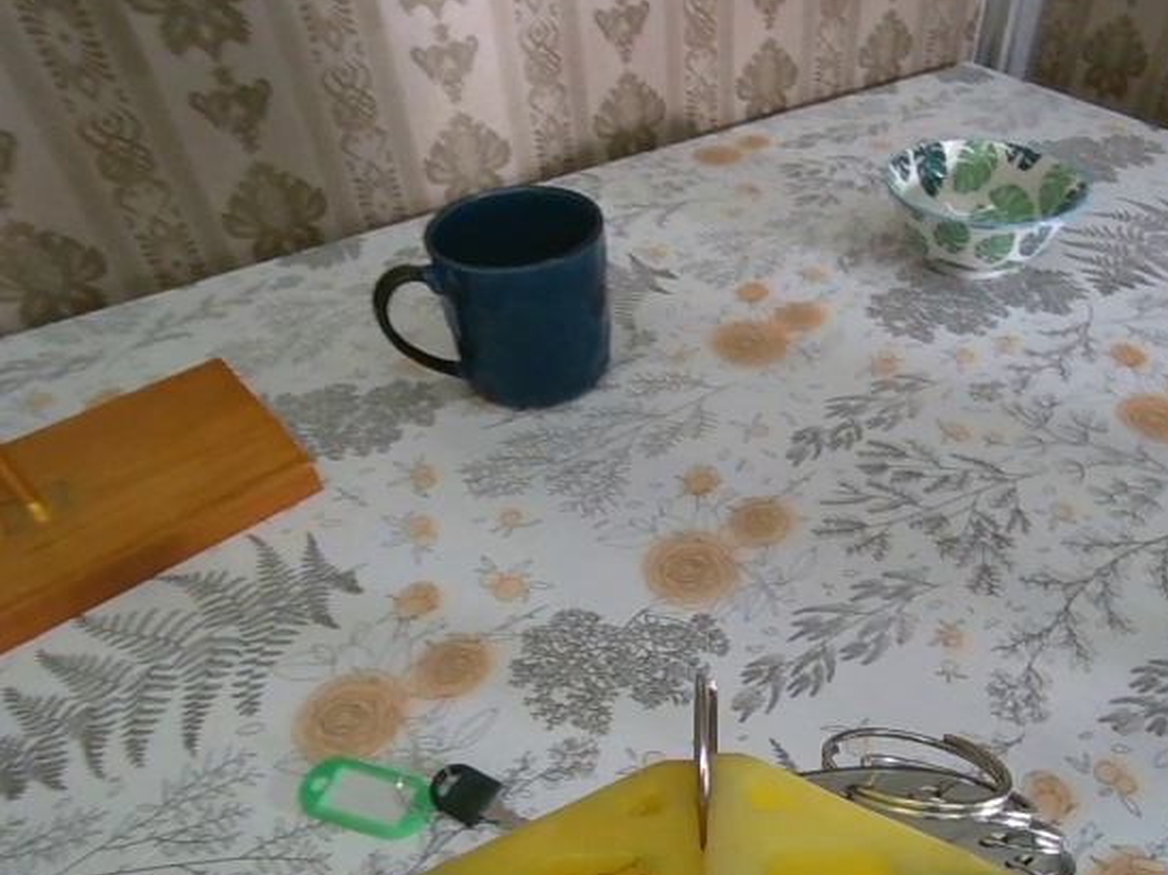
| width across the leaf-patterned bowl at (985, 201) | 10.6 cm |
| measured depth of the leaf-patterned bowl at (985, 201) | 55.7 cm |
